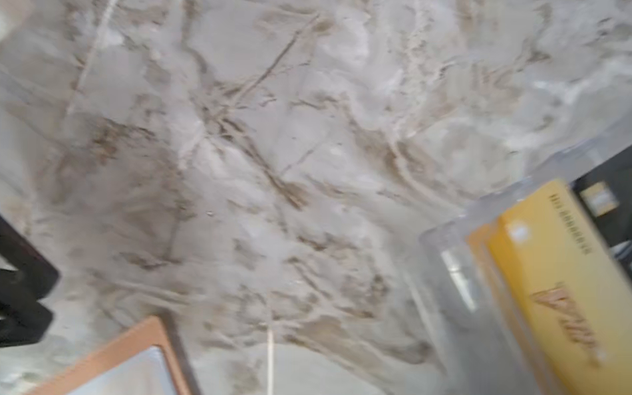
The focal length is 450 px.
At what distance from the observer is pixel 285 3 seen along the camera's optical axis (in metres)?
0.324

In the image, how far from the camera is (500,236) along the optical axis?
0.218 meters

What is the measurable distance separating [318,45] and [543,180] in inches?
6.66

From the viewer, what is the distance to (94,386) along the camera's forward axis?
0.714ft

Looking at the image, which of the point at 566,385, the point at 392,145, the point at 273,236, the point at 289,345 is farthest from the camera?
the point at 392,145

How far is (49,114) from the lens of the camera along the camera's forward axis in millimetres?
289

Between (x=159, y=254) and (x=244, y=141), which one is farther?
(x=244, y=141)

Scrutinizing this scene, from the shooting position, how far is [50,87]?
11.69 inches

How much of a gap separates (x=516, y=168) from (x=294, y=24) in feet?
0.557

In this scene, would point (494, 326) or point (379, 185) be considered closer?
point (494, 326)

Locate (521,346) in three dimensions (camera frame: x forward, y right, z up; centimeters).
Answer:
(21.3, 9.1, -6.3)

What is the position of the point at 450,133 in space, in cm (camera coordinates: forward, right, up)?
(28.4, 8.0, 3.7)

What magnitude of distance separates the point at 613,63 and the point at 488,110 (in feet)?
0.284

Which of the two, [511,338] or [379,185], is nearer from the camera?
[511,338]

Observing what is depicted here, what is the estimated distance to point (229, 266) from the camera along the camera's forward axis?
251mm

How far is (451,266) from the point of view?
253 millimetres

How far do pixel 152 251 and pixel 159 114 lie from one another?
0.291ft

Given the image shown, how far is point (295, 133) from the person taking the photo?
283mm

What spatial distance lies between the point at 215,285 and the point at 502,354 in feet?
0.498

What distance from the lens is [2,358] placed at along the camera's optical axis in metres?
0.231

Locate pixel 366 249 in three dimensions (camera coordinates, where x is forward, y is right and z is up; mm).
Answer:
(256, 27, -27)

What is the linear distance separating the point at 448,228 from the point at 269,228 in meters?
0.101

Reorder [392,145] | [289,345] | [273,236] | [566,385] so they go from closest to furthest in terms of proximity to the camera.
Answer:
[566,385], [289,345], [273,236], [392,145]
